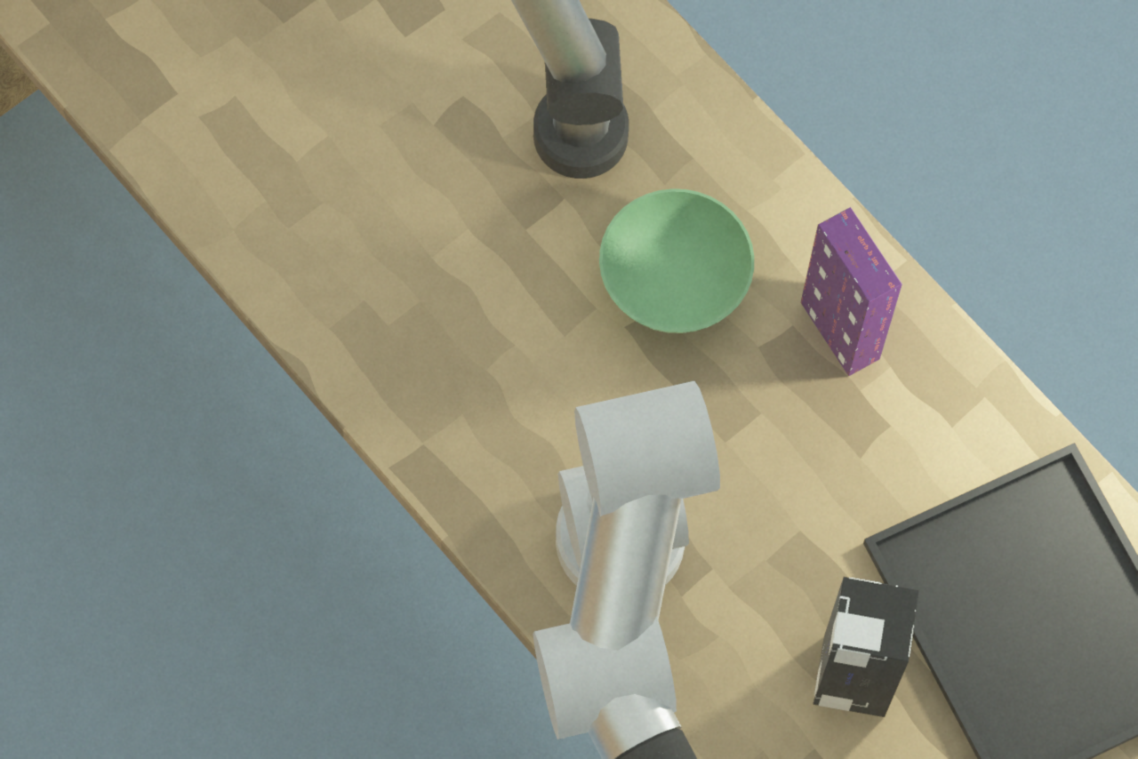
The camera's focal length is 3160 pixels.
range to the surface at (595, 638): 8.4ft.
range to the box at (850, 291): 9.4ft.
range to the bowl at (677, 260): 10.0ft.
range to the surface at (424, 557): 12.2ft.
